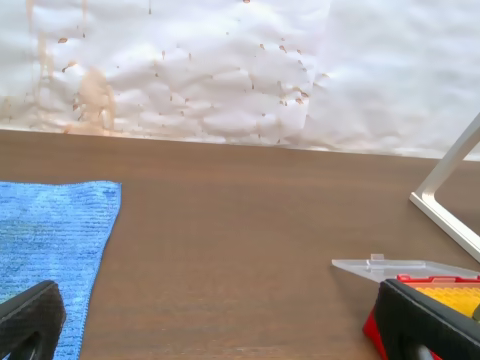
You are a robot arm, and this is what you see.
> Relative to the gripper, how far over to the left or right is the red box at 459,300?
20.0 cm right
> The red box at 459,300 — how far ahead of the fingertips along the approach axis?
14.0 cm
